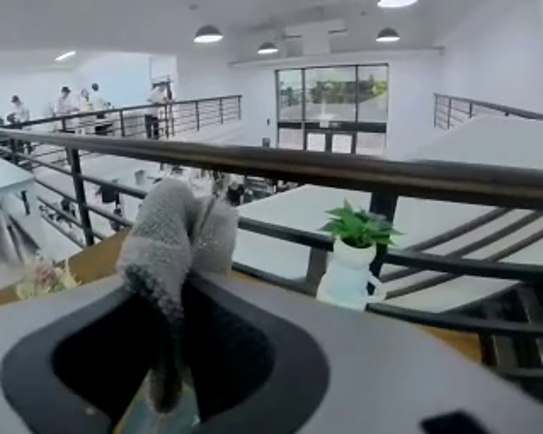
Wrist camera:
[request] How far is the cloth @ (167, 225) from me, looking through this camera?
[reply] The depth is 103 mm.
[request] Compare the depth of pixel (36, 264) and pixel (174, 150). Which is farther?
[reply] Pixel (174, 150) is further away.
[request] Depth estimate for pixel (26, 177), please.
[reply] About 1050 mm from the camera.
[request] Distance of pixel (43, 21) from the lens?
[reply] Maybe 1745 mm.
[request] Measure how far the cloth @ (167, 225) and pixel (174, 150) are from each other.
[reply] They're about 710 mm apart.
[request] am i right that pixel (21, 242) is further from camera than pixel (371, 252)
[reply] Yes.
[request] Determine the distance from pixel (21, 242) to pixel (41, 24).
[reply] Looks like 2872 mm.
